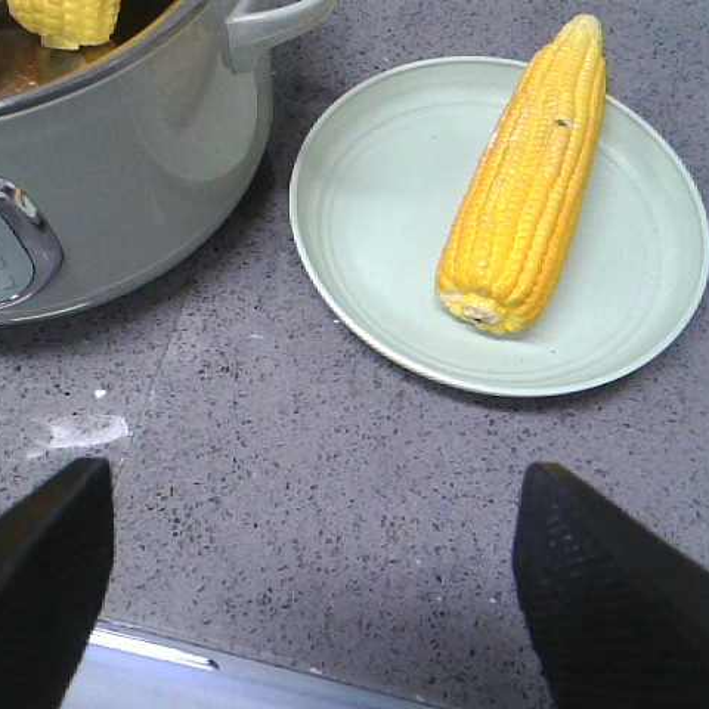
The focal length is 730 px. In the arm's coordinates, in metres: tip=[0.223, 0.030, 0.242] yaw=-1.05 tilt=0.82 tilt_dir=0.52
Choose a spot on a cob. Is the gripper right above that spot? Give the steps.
Cob: pixel (64, 22)
Where the gripper would land: (308, 616)
Offset right in the picture ≈ -0.111 m
Offset up in the picture ≈ 0.233 m
Picture right, in the arm's axes = (cos(yaw), sin(yaw)) = (cos(-1.05), sin(-1.05)) = (0.498, -0.867)
Picture up, in the arm's axes = (-sin(yaw), cos(yaw)) = (0.867, 0.498)
Move = offset right * picture right + offset up * picture up = -0.111 * (0.498, -0.867) + 0.233 * (0.867, 0.498) = (0.147, 0.212) m
Goal = tip + move = (0.223, 0.030) + (0.147, 0.212) = (0.370, 0.242) m
Distance to move = sqrt(0.147^2 + 0.212^2) = 0.258 m
Lined up (within 0.02 m)? 0.258 >= 0.02, so no
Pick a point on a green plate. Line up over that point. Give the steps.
Green plate: pixel (386, 163)
Where the gripper would land: (308, 616)
Offset right in the picture ≈ 0.036 m
Offset up in the picture ≈ 0.218 m
Picture right, in the arm's axes = (cos(yaw), sin(yaw)) = (cos(-1.05), sin(-1.05)) = (0.498, -0.867)
Picture up, in the arm's axes = (-sin(yaw), cos(yaw)) = (0.867, 0.498)
Move = offset right * picture right + offset up * picture up = 0.036 * (0.498, -0.867) + 0.218 * (0.867, 0.498) = (0.207, 0.077) m
Goal = tip + move = (0.223, 0.030) + (0.207, 0.077) = (0.430, 0.107) m
Distance to move = sqrt(0.207^2 + 0.077^2) = 0.221 m
Lined up before the move (within 0.02 m)? 0.221 >= 0.02, so no
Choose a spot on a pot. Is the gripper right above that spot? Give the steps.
Pot: pixel (34, 203)
Where the gripper would land: (308, 616)
Offset right in the picture ≈ -0.096 m
Offset up in the picture ≈ 0.122 m
Picture right, in the arm's axes = (cos(yaw), sin(yaw)) = (cos(-1.05), sin(-1.05)) = (0.498, -0.867)
Picture up, in the arm's axes = (-sin(yaw), cos(yaw)) = (0.867, 0.498)
Move = offset right * picture right + offset up * picture up = -0.096 * (0.498, -0.867) + 0.122 * (0.867, 0.498) = (0.058, 0.144) m
Goal = tip + move = (0.223, 0.030) + (0.058, 0.144) = (0.281, 0.174) m
Distance to move = sqrt(0.058^2 + 0.144^2) = 0.155 m
Lined up (within 0.02 m)? 0.155 >= 0.02, so no
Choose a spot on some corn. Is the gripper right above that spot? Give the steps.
Corn: pixel (501, 265)
Where the gripper would land: (308, 616)
Offset right in the picture ≈ 0.077 m
Offset up in the picture ≈ 0.133 m
Picture right, in the arm's axes = (cos(yaw), sin(yaw)) = (cos(-1.05), sin(-1.05)) = (0.498, -0.867)
Picture up, in the arm's axes = (-sin(yaw), cos(yaw)) = (0.867, 0.498)
Move = offset right * picture right + offset up * picture up = 0.077 * (0.498, -0.867) + 0.133 * (0.867, 0.498) = (0.154, -0.001) m
Goal = tip + move = (0.223, 0.030) + (0.154, -0.001) = (0.377, 0.029) m
Distance to move = sqrt(0.154^2 + (-0.001)^2) = 0.154 m
Lined up (within 0.02 m)? 0.154 >= 0.02, so no
